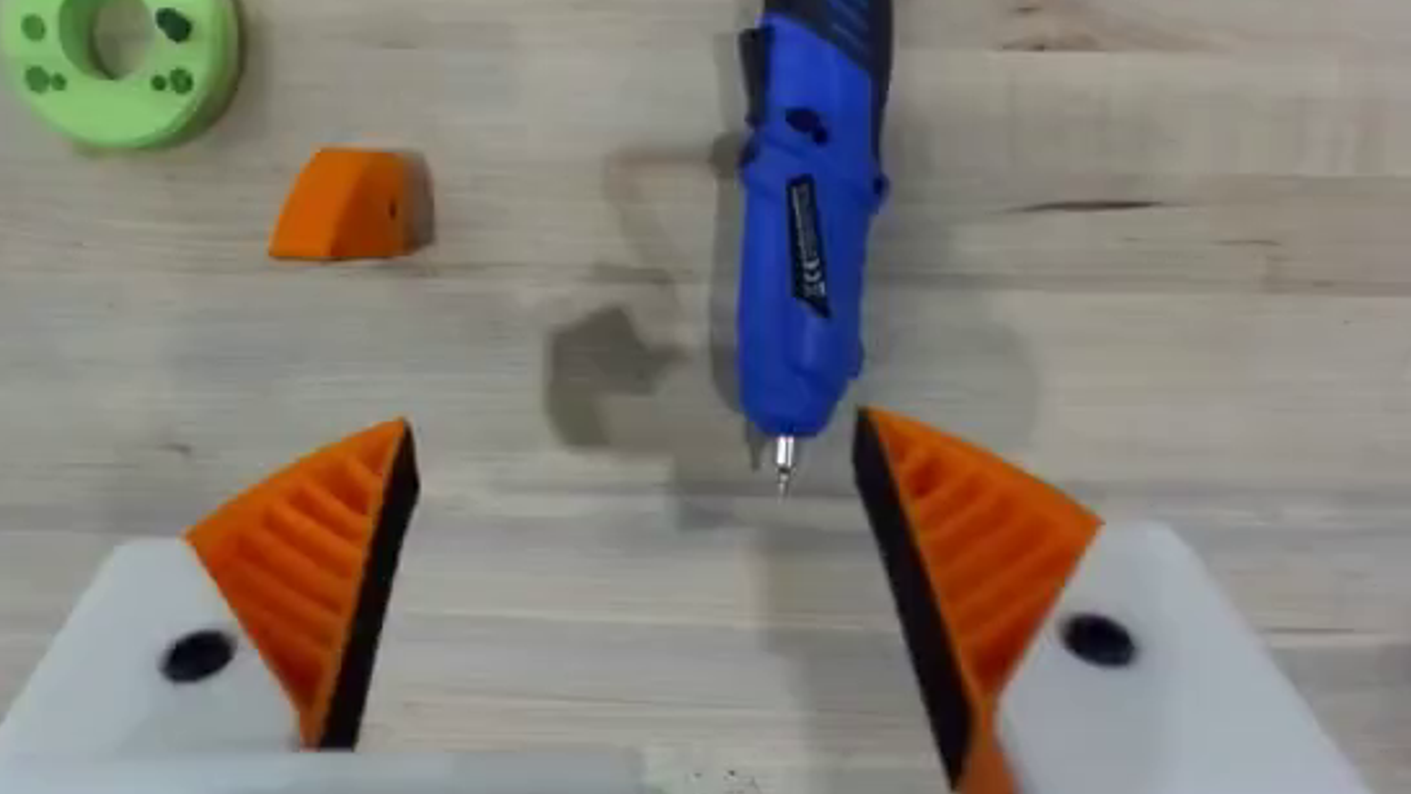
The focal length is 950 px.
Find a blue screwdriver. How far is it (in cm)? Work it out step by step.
Position in the image: (820, 40)
Edges: (746, 208), (878, 209)
Apparent size = √((878 - 746)² + (209 - 208)²) = 132 px
True size ≈ 4.8 cm
Depth = focal length × true size / apparent size = 950 × 4.8 / 132 = 34.5 cm
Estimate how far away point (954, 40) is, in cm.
36.3
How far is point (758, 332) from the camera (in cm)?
34.4
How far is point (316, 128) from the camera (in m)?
0.382
